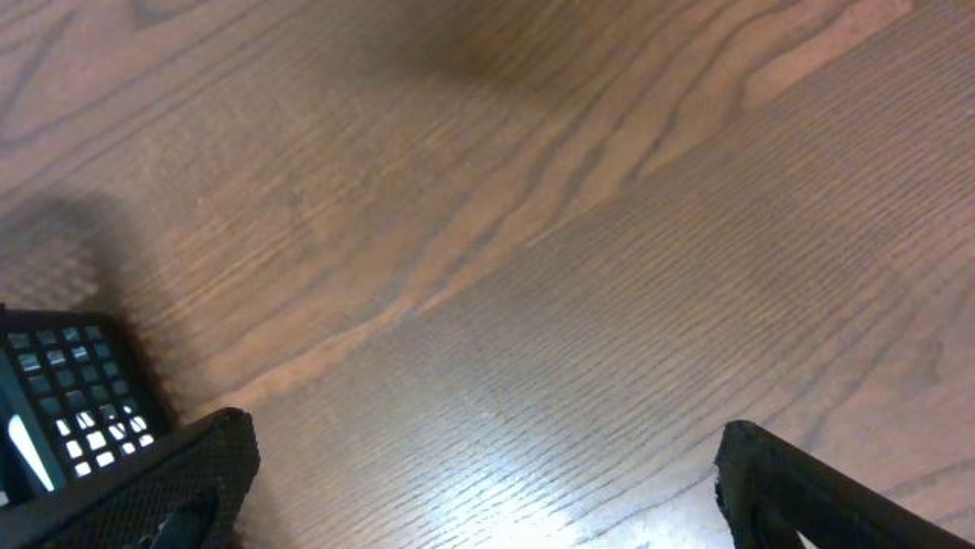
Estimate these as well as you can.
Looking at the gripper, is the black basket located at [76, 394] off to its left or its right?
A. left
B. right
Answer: A
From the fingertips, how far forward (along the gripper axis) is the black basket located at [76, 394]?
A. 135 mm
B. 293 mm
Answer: A
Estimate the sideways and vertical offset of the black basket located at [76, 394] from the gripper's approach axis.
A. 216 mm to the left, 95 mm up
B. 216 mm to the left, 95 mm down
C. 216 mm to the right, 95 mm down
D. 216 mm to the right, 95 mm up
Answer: B
